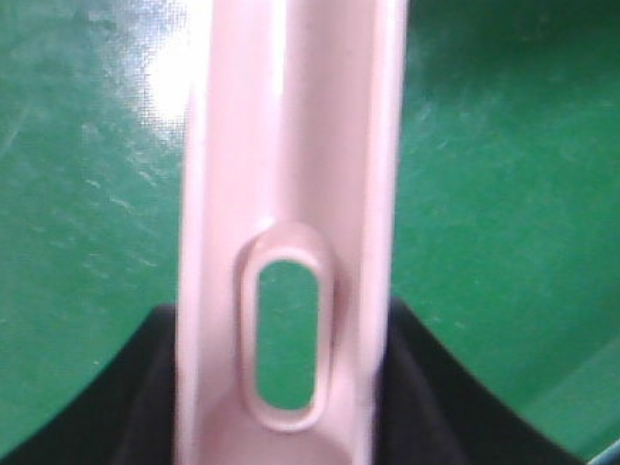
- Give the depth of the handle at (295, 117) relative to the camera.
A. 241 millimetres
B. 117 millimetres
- B.
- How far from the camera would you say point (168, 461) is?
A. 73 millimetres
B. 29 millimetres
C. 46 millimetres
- A.
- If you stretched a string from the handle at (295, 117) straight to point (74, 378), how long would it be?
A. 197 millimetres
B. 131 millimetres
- A.
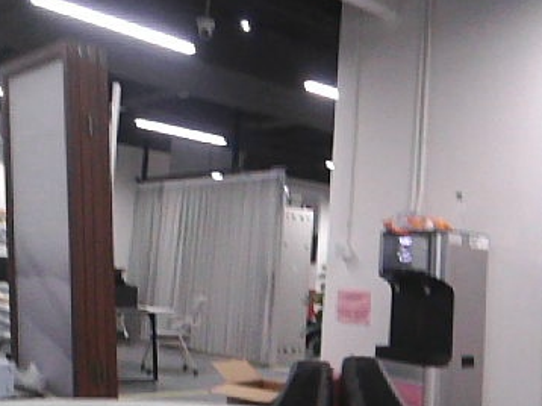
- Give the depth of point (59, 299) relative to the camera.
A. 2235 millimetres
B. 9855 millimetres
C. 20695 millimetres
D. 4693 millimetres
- A.
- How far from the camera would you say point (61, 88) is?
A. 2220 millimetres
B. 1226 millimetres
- A.
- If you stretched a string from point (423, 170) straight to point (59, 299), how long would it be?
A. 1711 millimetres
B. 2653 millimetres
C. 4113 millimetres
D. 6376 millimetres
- B.
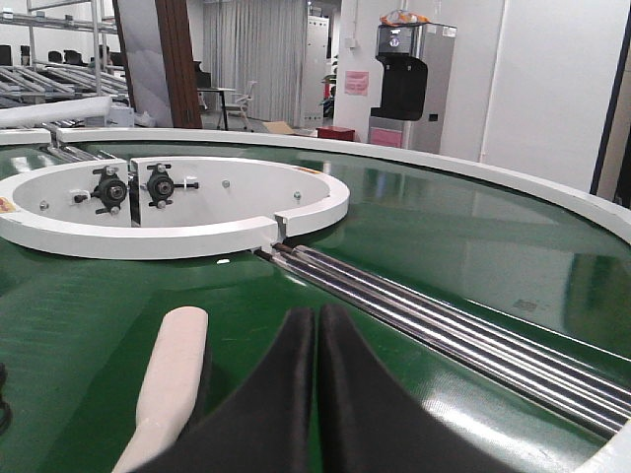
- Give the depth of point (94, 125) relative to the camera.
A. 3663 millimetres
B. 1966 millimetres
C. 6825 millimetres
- B.
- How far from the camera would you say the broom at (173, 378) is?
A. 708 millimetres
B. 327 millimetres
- B.
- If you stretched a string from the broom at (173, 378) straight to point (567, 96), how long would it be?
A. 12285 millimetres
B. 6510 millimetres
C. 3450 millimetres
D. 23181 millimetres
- C.
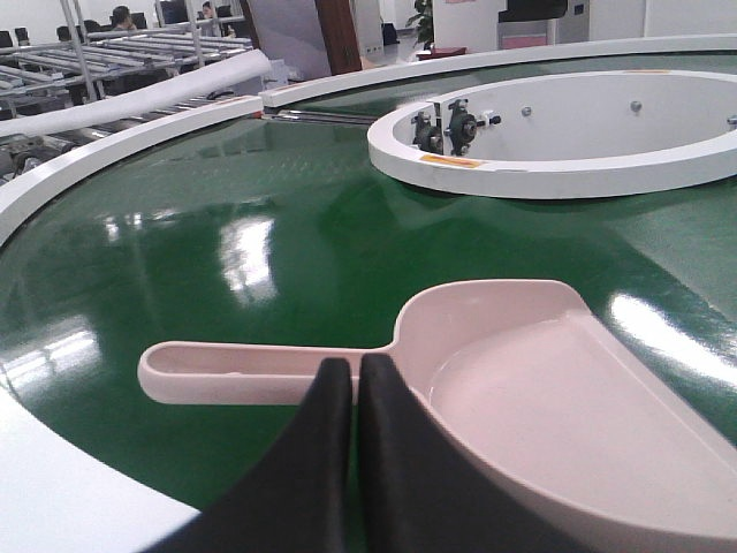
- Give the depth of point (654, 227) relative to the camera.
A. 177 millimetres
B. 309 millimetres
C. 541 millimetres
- C.
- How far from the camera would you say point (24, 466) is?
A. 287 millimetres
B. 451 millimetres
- A.
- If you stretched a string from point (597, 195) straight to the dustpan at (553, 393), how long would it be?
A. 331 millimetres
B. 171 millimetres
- A.
